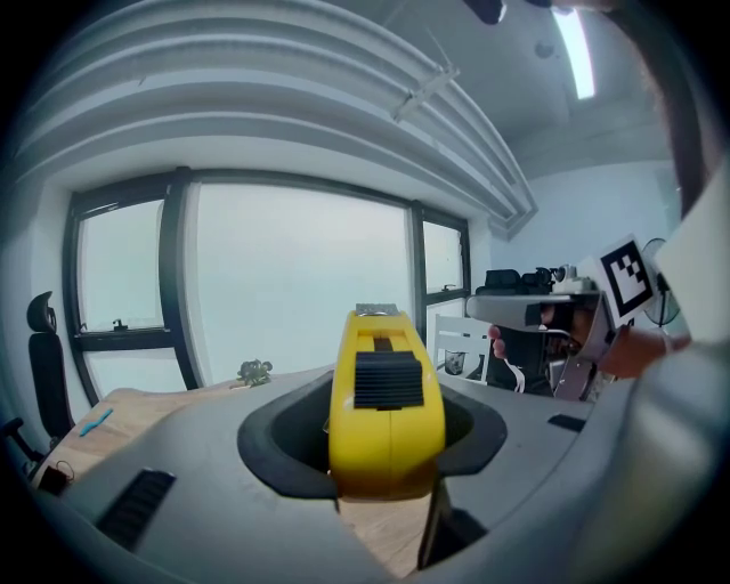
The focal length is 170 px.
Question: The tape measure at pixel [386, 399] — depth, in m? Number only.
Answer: 0.062

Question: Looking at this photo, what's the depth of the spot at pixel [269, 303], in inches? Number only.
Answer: 35.9

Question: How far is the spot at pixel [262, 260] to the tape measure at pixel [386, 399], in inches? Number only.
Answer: 40.9

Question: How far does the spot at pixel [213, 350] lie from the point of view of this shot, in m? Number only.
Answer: 0.743

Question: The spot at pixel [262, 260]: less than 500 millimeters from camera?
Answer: no

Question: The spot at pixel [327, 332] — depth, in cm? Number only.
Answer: 110.7

